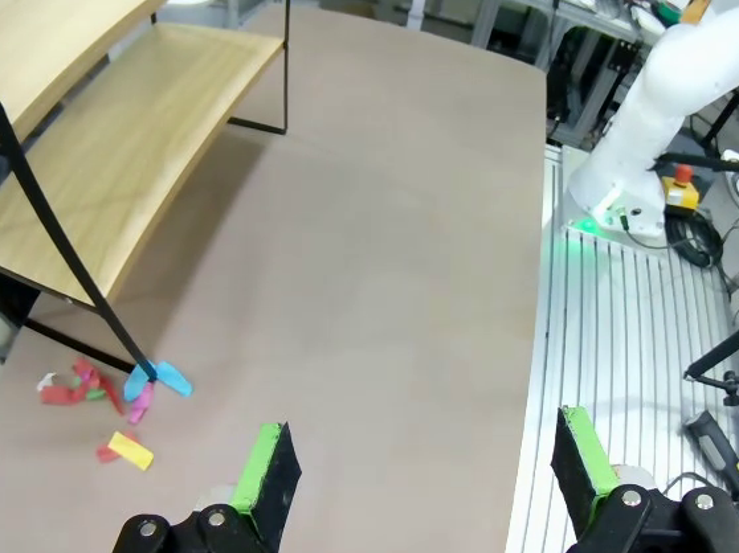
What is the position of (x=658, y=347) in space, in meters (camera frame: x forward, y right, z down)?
(0.734, 0.510, 0.122)

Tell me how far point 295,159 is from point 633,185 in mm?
607

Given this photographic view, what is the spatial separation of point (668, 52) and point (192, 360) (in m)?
0.77

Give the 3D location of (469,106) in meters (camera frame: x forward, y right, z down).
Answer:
(0.788, 0.171, -0.298)

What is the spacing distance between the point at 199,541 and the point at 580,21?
2.04 metres

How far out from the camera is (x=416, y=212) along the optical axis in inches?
25.04

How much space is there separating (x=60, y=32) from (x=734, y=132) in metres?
3.84

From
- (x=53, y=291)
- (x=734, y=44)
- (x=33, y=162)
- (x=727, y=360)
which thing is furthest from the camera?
(x=727, y=360)

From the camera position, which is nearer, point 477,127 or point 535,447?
point 535,447

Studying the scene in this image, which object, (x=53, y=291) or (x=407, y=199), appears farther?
(x=407, y=199)

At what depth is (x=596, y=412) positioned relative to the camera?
65.8 cm

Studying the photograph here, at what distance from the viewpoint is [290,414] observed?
1.546 feet

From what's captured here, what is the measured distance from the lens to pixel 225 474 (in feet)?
1.41

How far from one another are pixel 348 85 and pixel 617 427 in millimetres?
712

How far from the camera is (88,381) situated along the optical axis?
45.5 cm

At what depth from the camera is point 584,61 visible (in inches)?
89.25

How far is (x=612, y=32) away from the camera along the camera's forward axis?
62.37 inches

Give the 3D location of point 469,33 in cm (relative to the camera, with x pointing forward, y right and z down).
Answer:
(279.1, 62.6, -157.9)

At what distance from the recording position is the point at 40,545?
35.3 cm

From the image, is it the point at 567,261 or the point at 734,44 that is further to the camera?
the point at 567,261

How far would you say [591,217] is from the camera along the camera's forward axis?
866 mm

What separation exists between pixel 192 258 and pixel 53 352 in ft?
0.68

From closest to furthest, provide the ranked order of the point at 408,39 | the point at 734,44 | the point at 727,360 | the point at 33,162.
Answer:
1. the point at 33,162
2. the point at 734,44
3. the point at 727,360
4. the point at 408,39
